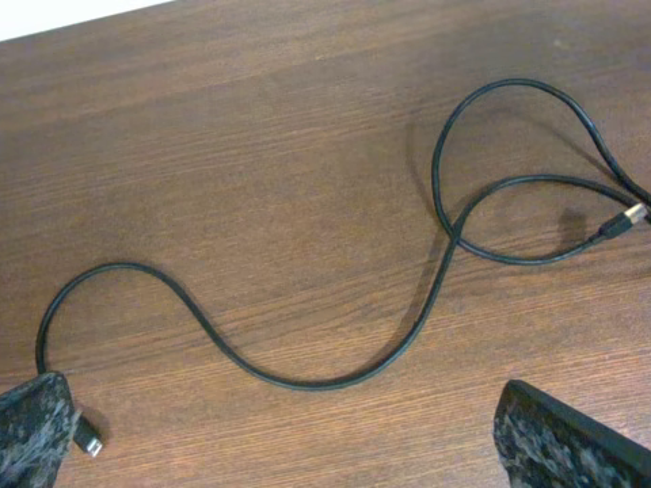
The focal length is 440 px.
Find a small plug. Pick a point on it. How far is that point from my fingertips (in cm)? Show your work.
Where the fingertips would meet: at (288, 400), depth ≈ 9.5 cm
Small plug: at (634, 216), depth ≈ 33.4 cm
Ahead = object depth - fingertip depth = 33.4 - 9.5 = 23.9 cm
Right of the fingertips ≈ 26.3 cm
Down from the fingertips ≈ -5.6 cm
Straight-line distance = sqrt(ahead^2 + right^2 + down^2) = sqrt(23.9^2 + 26.3^2 + (-5.6)^2) = 36.0 cm
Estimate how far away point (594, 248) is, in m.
0.34
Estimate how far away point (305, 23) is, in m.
0.48
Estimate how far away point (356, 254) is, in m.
0.36
